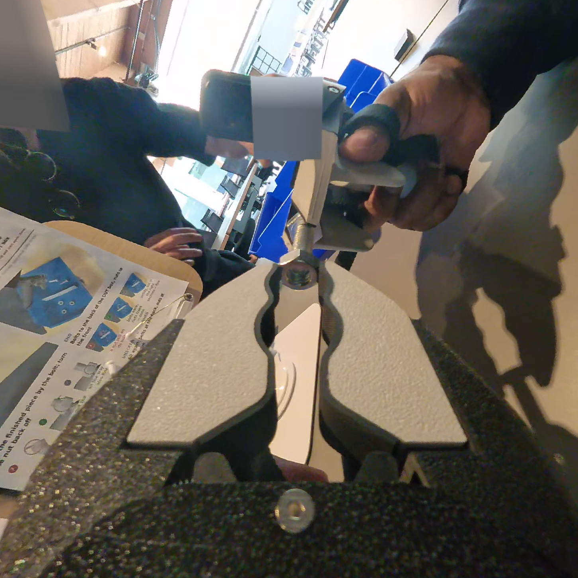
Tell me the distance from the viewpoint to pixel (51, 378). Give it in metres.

I'd say 0.352 metres.

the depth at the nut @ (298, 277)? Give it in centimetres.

About 13.9 centimetres from the camera.

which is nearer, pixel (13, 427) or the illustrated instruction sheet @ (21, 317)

Pixel (13, 427) is in front.

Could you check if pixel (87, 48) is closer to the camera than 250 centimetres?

no

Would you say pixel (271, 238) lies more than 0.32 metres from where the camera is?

yes

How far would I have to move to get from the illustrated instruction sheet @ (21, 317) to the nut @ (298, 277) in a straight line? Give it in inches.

It's about 15.2 inches.

